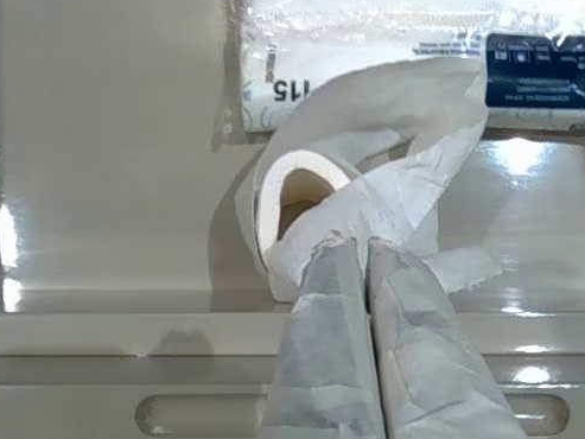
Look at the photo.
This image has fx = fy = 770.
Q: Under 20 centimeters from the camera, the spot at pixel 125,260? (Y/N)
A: N
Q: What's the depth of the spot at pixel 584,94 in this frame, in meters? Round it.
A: Measured from the camera, the spot at pixel 584,94 is 0.39 meters away.
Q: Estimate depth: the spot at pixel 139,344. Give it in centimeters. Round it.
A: The depth of the spot at pixel 139,344 is 27 centimeters.
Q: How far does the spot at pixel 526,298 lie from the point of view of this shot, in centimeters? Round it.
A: The depth of the spot at pixel 526,298 is 41 centimeters.
